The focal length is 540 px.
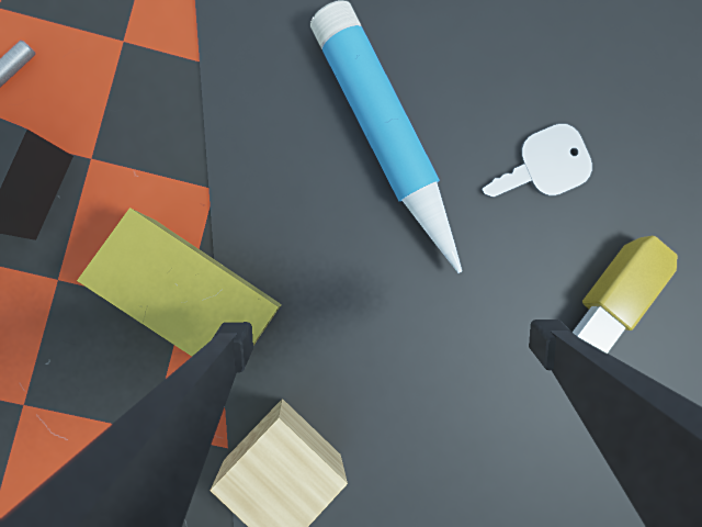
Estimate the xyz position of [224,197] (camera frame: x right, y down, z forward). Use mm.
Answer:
(-52, -27, 221)

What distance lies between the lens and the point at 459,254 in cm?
22.9

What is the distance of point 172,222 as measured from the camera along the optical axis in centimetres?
22.0

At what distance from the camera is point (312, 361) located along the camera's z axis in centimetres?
22.1

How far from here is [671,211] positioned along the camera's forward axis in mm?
239

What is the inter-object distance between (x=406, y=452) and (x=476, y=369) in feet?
0.15

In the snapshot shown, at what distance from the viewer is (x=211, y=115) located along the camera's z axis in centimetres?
22.2

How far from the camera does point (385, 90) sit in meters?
0.21

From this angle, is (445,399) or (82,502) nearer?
(82,502)

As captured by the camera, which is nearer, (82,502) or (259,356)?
(82,502)

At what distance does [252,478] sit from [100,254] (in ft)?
0.30

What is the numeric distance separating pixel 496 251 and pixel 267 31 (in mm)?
135

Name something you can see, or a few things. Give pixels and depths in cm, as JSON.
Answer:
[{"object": "block", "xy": [280, 472], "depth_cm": 18.5}, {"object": "key", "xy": [547, 164], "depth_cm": 23.1}, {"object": "marker", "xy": [383, 121], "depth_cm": 21.0}, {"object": "plug", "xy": [625, 291], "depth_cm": 21.9}]

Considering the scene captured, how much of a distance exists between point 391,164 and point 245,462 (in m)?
0.12

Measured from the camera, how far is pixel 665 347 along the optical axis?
0.23 meters

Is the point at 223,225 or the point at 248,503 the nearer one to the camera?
the point at 248,503

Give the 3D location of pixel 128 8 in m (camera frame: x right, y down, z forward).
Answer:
(-0.092, -0.105, 0.222)

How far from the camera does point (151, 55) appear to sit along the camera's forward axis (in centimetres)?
22.2
